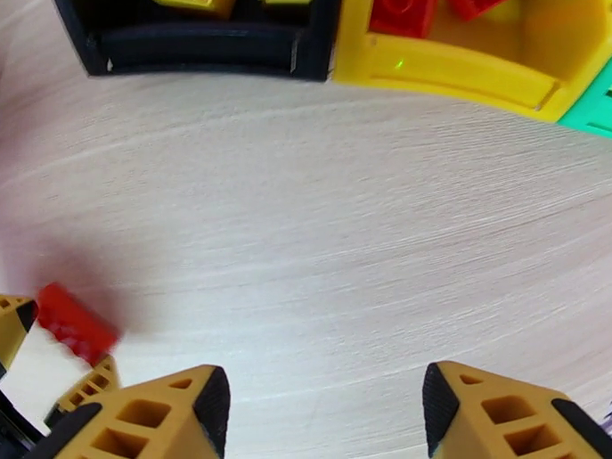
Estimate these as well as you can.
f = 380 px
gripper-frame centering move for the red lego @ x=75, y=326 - left by 162 mm / down by 78 mm
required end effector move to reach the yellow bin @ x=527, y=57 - right by 114 mm / up by 75 mm / forward by 132 mm
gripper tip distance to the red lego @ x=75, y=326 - 195 mm
